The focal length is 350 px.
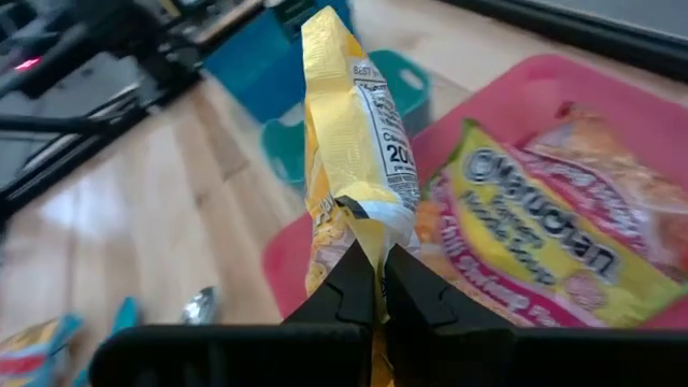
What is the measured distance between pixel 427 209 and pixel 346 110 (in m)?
0.145

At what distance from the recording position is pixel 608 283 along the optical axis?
0.151m

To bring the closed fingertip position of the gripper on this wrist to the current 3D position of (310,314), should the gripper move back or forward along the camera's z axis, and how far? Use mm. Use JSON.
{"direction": "back", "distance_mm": 47}

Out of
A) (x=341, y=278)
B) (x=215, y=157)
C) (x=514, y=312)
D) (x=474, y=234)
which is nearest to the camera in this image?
(x=341, y=278)

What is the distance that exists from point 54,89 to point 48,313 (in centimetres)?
75.5

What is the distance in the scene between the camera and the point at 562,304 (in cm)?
16.0

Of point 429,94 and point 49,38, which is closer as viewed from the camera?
point 429,94

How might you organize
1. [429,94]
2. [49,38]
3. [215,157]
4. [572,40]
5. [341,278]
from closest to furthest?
[341,278], [429,94], [572,40], [215,157], [49,38]

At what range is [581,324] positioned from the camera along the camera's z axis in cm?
15.4

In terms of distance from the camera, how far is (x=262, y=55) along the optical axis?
0.502 meters

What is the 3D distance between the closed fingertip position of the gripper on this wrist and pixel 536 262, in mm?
106

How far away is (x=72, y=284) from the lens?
0.419 meters

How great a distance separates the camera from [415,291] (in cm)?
7.1

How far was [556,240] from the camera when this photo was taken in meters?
0.168

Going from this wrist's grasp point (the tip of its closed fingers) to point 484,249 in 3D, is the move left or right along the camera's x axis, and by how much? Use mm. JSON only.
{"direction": "right", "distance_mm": 66}

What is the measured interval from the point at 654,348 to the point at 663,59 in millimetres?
339

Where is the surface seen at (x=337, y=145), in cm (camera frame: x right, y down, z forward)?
(-0.2, -1.5, 10.2)

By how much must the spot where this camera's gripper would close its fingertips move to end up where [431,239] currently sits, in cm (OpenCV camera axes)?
(4.4, 0.9, 11.1)

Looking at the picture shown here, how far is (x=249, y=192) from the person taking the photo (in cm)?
38.9

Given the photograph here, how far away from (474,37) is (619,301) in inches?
12.90

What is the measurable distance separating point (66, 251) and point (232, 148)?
26.7 cm

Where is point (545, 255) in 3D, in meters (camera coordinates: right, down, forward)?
(0.098, 0.029, 0.169)

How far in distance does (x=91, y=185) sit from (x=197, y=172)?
0.734 ft

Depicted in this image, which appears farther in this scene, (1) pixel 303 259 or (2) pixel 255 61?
(2) pixel 255 61

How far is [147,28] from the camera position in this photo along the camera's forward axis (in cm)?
53.7

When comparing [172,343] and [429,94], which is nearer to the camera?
[172,343]

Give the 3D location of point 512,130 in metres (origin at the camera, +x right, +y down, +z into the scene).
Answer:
(0.128, -0.050, 0.267)
